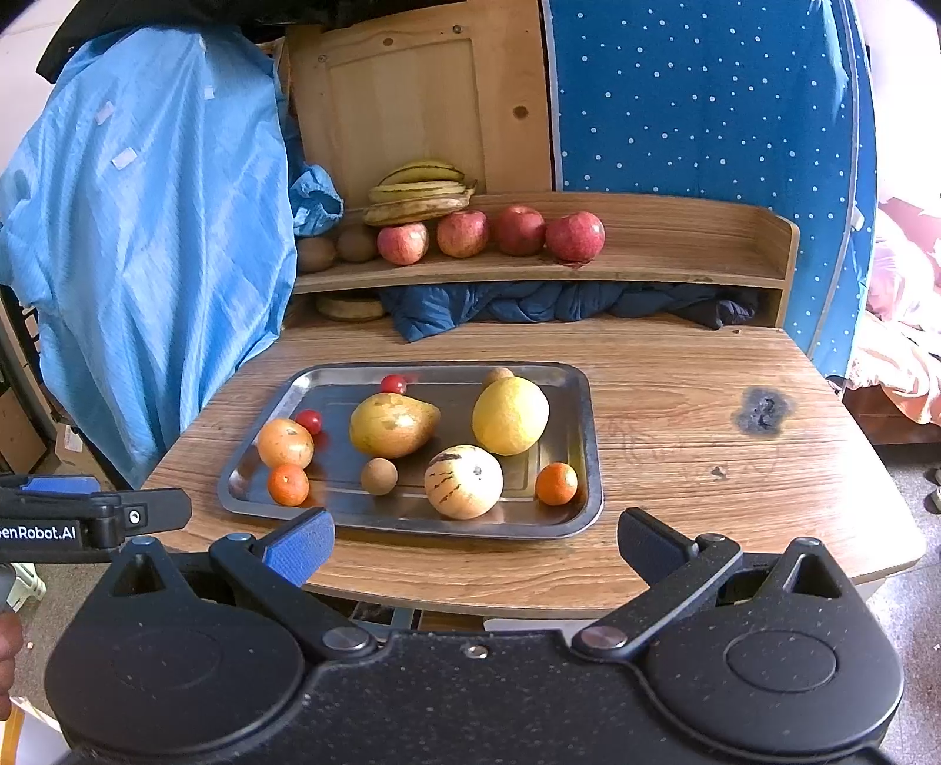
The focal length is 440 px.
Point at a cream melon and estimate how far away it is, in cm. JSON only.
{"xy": [464, 481], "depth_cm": 27.4}
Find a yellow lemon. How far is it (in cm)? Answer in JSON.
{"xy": [509, 414], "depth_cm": 31.6}
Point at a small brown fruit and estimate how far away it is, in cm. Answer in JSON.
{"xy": [378, 476], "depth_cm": 31.4}
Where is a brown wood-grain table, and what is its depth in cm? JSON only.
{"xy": [704, 412], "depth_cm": 36.2}
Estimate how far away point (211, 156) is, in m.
0.400
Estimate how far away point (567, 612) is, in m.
0.237
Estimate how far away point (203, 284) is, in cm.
39.8
